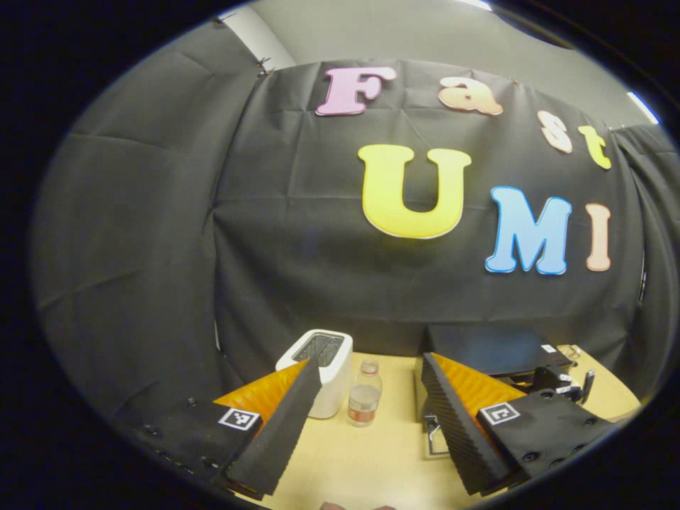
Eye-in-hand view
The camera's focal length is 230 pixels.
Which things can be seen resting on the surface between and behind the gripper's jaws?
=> A white container, a bottle and a black box-like object
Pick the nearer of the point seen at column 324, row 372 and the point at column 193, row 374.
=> The point seen at column 324, row 372
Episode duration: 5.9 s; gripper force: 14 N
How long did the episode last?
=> The episode lasted 5.9 s.
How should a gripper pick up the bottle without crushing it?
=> Close gently around the middle of its body and lift it straight up.
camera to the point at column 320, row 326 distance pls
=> 0.715 metres
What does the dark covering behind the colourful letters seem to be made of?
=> It seems to be made of black fabric or a similar thin sheet material.
